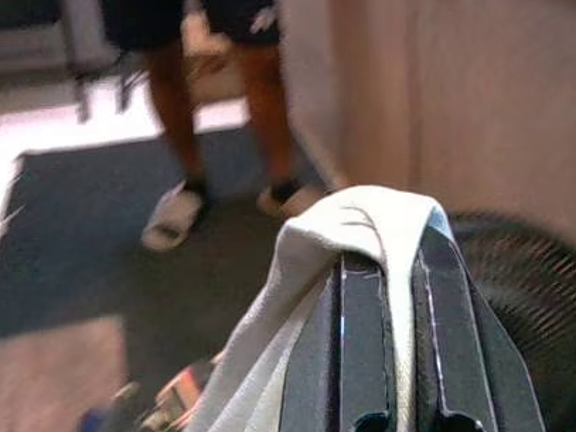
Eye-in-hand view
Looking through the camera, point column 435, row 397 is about 7.2 centimeters away.
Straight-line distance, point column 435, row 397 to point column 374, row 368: 0.8 centimeters.
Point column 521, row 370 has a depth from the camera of 7.6 centimeters.
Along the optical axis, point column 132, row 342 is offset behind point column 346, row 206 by 102.2 centimeters.
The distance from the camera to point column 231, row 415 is 11.4 centimeters.
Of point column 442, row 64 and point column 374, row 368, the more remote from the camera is point column 442, row 64.
